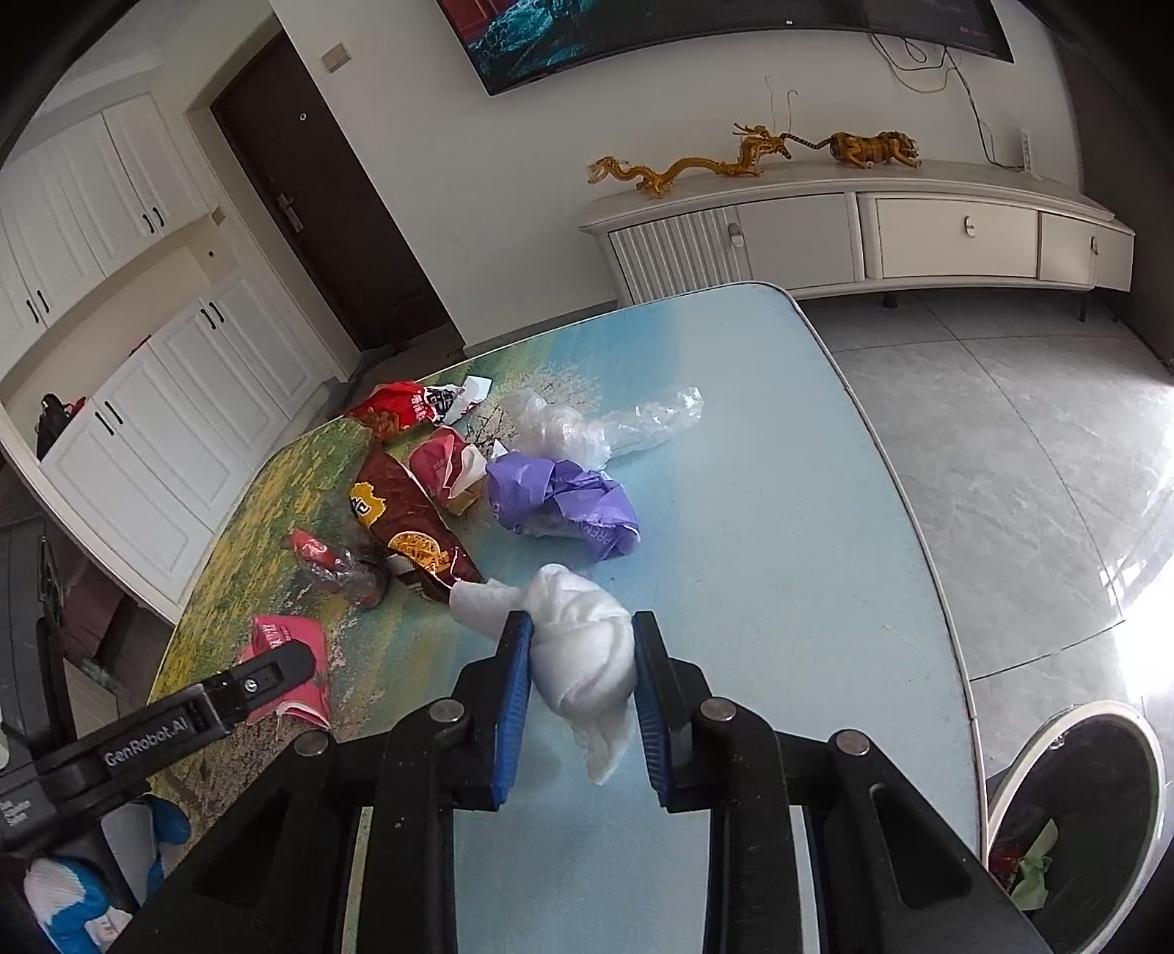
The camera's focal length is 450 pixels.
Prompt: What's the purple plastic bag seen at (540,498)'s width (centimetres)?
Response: 3.0 cm

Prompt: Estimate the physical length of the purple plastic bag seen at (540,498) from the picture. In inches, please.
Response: About 2.4 in, I think.

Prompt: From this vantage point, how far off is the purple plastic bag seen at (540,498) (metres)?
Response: Estimated at 0.175 m.

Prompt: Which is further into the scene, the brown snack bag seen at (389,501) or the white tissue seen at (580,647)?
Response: The brown snack bag is further.

